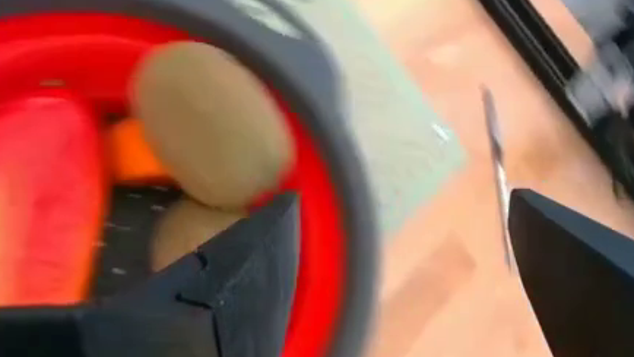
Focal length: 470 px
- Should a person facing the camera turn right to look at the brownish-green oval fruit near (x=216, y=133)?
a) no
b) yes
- b) yes
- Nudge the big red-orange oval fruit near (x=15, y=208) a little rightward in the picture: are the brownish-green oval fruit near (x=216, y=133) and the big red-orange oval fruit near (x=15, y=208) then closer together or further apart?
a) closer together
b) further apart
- a) closer together
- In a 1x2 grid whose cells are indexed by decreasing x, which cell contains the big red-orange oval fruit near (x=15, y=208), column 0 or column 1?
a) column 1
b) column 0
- a) column 1
